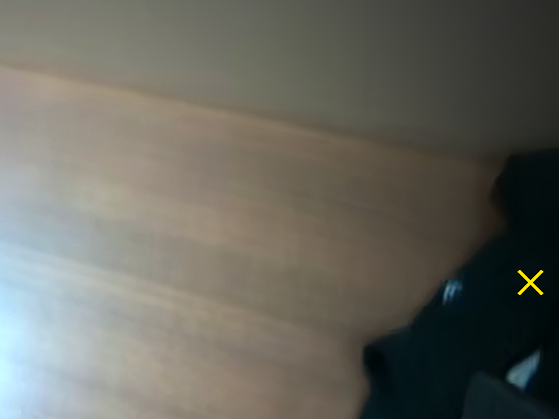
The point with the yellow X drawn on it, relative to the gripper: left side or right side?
right
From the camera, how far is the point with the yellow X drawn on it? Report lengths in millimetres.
412
